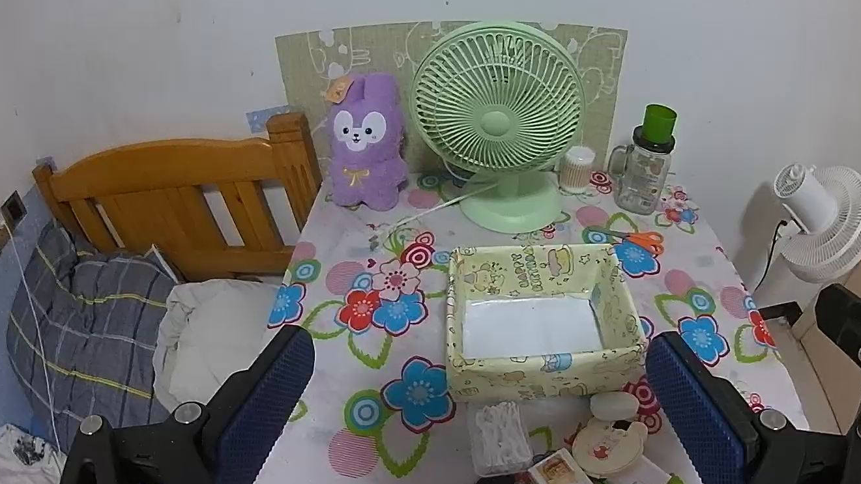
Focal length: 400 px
Suppose the green fan is dragged straight away from the purple plush toy. Which way does it move in the camera's view, right or left?
Right
Counting sideways only, which of the green fan or the purple plush toy sits farther from the right side of the frame?
The purple plush toy
